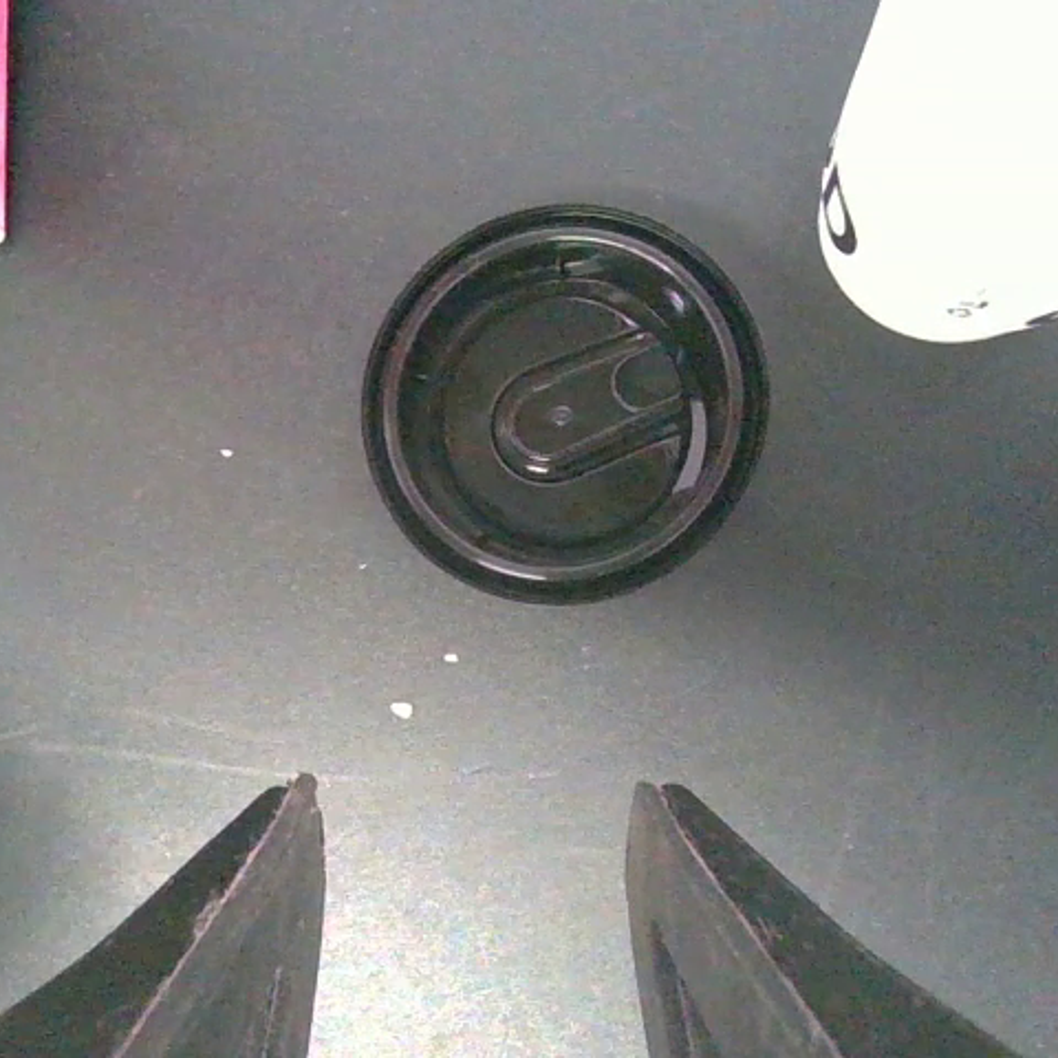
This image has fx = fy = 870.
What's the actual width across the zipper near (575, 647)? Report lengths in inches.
Not found.
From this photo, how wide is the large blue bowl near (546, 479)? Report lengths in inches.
Not visible.
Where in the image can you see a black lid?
(565, 402)
